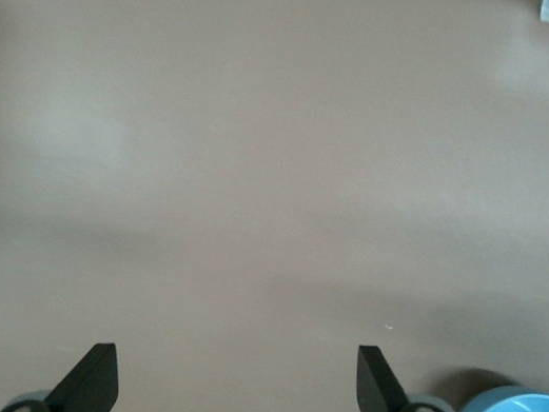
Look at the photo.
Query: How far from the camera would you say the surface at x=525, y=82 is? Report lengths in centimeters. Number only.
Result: 41.1
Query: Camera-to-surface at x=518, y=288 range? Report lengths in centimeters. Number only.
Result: 41.6
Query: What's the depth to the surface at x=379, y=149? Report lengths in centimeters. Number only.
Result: 40.8
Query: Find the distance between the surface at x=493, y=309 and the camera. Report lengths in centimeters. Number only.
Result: 41.6
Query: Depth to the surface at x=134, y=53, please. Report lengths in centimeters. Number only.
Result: 40.0
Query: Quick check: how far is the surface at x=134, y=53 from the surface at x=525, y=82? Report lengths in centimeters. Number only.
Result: 38.7
